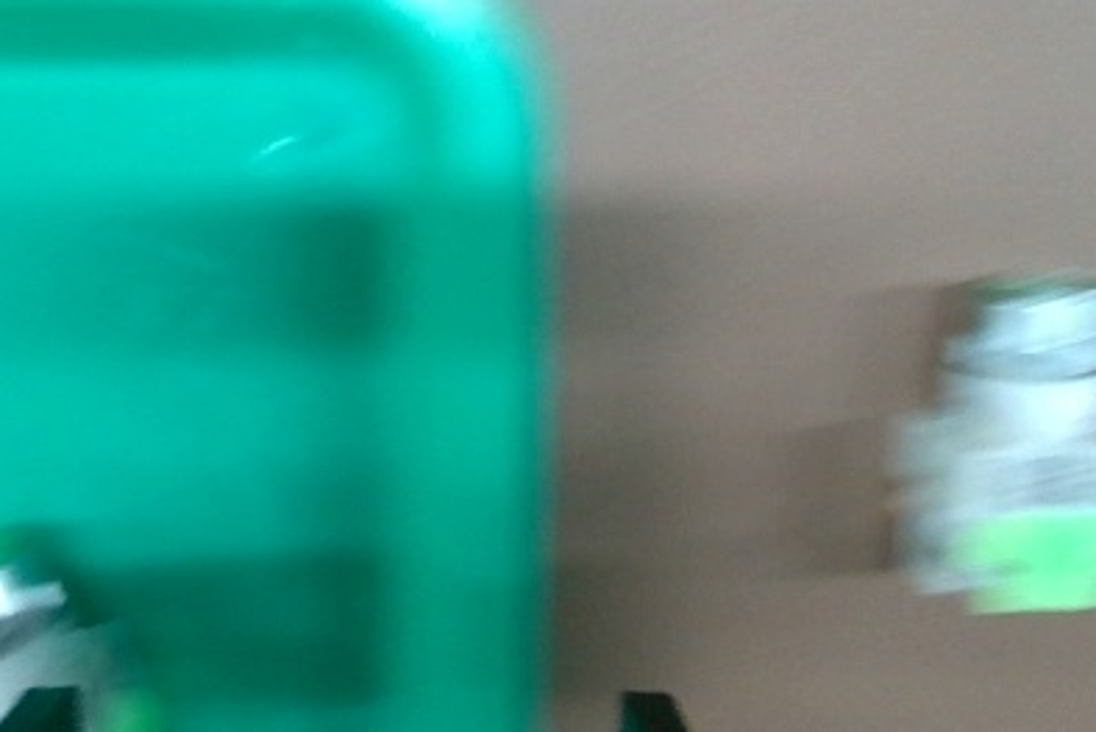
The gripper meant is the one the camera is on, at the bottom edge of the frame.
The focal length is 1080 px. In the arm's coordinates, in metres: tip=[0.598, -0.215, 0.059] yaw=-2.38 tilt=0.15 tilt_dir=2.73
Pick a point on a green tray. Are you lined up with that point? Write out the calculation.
Green tray: pixel (115, 226)
Where the gripper would land: (349, 552)
Gap right in the image ≈ -0.043 m
Gap up in the image ≈ 0.070 m
Image right, in the arm's axes = (cos(yaw), sin(yaw)) = (cos(-2.38), sin(-2.38)) = (-0.724, -0.690)
Image up, in the arm's axes = (-sin(yaw), cos(yaw)) = (0.690, -0.724)
Move = gap right × image right + gap up × image up = -0.043 × (-0.724, -0.690) + 0.070 × (0.690, -0.724) = (0.079, -0.021) m
Target = tip + move = (0.598, -0.215) + (0.079, -0.021) = (0.677, -0.236) m
Length of the move = √(0.079² + (-0.021)²) = 0.082 m
Lined up (within 0.02 m)? 0.082 ≥ 0.02, so no
